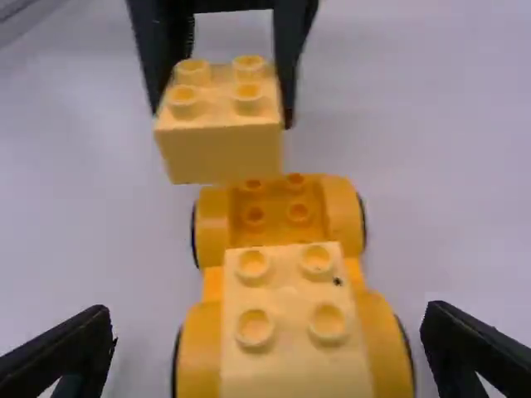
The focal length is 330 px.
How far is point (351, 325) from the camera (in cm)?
6.9
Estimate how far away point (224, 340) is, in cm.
7.1
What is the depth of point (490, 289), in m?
0.12
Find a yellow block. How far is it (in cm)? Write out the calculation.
Location: (292, 337)
Edges: (221, 320), (358, 320)
Size in the image = 358 − 221 = 137 px
Physical size ≈ 3.1 cm
Depth = focal length × physical size / size in the image = 330 × 3.1 / 137 = 7.5 cm
